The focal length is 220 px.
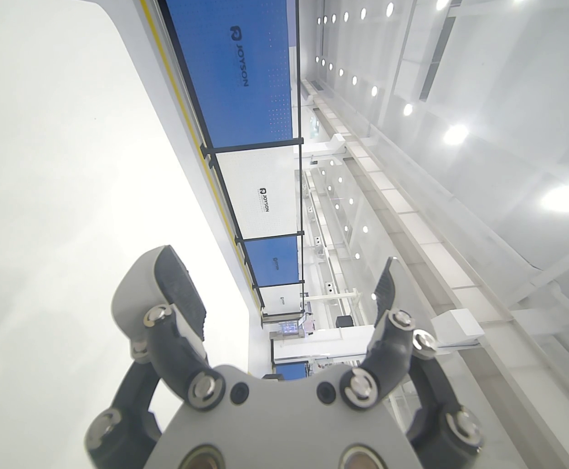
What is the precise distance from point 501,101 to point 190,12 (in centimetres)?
375.1

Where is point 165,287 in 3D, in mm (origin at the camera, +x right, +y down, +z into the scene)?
(-51, 23, 86)

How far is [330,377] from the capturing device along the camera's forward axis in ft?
0.196

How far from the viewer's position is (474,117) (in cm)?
309.8

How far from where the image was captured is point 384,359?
6.7 centimetres

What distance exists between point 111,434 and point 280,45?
2.344m

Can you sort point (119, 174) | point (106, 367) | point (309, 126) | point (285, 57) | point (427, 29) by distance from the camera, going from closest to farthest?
point (106, 367), point (119, 174), point (285, 57), point (427, 29), point (309, 126)

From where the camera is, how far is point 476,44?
2.962 meters

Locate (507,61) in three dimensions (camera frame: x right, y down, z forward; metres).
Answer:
(2.844, -2.217, 2.600)

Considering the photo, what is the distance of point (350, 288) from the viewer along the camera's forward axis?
5.272m

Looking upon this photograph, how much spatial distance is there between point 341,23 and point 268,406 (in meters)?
9.046

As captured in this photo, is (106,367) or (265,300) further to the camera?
(265,300)

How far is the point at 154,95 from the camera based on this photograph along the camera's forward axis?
151.3 centimetres

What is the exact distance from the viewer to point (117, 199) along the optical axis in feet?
0.877

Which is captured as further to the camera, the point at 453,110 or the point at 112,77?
the point at 453,110

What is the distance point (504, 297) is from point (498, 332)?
508 millimetres

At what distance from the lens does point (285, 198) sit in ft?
8.774

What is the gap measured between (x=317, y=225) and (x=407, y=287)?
239.42 inches

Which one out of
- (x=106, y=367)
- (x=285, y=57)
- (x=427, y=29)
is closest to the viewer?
(x=106, y=367)

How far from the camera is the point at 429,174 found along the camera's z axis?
3.974 metres

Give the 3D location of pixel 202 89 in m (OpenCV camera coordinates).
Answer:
(-0.755, -1.328, 1.945)

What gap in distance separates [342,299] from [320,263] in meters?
1.125

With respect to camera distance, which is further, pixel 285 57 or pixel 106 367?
pixel 285 57
